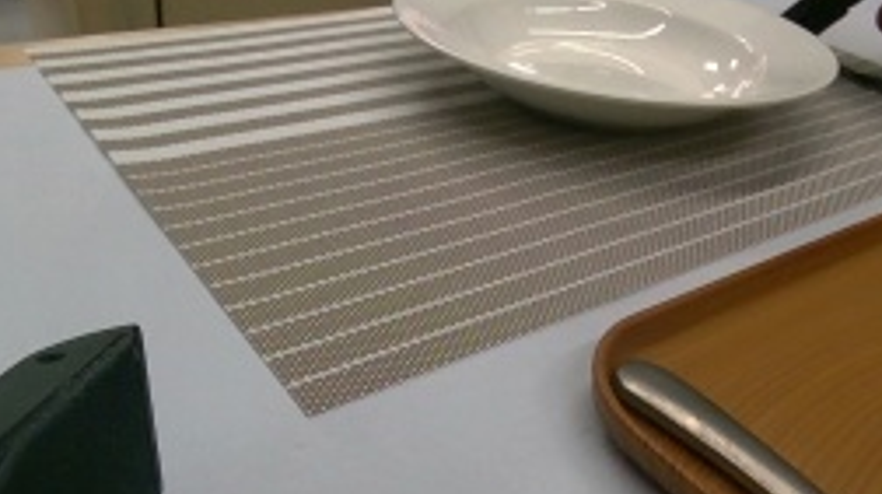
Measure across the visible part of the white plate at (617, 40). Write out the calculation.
Physical size: about 19.6 cm
Edges: (394, 12), (826, 84)
Size in pixels = sqrt((826 - 394)^2 + (84 - 12)^2) = 438 px
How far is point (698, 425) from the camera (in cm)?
18.7
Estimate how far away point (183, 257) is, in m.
0.243
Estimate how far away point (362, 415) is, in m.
0.196
